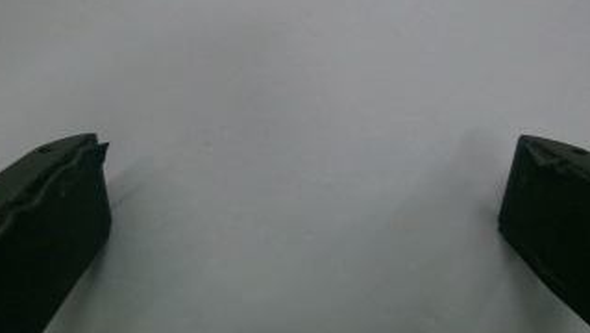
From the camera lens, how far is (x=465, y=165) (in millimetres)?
105

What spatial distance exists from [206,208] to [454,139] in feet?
0.220

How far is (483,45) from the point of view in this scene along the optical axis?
0.119m

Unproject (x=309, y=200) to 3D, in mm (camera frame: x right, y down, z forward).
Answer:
(4, 8, 100)

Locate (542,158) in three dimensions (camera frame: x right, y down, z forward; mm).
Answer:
(46, -2, 76)

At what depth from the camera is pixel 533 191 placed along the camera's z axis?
7.9 centimetres

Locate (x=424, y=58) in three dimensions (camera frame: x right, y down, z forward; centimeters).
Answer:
(3.7, -3.1, 11.7)

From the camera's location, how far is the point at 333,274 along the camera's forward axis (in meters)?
0.094

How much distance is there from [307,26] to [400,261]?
71mm

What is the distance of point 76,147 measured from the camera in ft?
0.248

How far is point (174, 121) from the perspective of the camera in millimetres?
106

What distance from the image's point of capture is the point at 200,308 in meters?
0.090

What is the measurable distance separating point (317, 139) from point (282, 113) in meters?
0.012

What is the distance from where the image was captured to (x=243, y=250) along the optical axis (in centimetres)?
9.5

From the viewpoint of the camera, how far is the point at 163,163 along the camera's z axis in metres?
0.101

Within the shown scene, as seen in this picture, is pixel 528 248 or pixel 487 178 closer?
pixel 528 248

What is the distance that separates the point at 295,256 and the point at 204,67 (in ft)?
0.190

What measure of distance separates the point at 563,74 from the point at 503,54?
0.017 m

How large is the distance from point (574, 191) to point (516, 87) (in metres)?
0.054

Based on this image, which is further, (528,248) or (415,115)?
(415,115)
